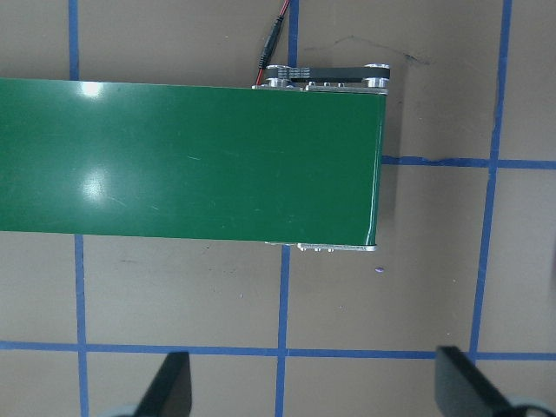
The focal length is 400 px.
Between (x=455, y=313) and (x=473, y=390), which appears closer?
(x=473, y=390)

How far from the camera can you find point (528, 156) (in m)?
0.47

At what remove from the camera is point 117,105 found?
0.39 m

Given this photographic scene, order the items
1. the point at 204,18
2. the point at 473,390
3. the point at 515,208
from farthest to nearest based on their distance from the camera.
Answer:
1. the point at 515,208
2. the point at 204,18
3. the point at 473,390

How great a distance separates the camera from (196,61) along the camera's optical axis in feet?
1.47

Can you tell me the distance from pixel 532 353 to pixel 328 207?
1.122 feet

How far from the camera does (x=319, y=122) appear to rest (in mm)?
390

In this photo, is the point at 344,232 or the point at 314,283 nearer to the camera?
the point at 344,232

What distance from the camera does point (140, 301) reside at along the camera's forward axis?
0.49 meters

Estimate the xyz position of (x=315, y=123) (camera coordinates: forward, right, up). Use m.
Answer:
(0.391, 0.033, 0.082)

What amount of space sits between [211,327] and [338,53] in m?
0.35

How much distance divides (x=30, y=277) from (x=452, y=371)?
0.50 metres

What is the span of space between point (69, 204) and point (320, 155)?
0.25m

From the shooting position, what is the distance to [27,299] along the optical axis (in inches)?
19.05

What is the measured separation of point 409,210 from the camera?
18.73 inches

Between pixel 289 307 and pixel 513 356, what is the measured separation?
291 mm

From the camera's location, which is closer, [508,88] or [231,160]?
[231,160]

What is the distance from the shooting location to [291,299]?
1.604ft

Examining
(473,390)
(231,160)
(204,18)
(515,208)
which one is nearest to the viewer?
(473,390)

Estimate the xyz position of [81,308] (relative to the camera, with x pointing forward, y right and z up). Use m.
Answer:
(0.487, -0.243, -0.122)

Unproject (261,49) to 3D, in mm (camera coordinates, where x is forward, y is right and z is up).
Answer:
(447, -22, 177)

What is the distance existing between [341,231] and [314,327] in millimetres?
155

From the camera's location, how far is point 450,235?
0.48 meters
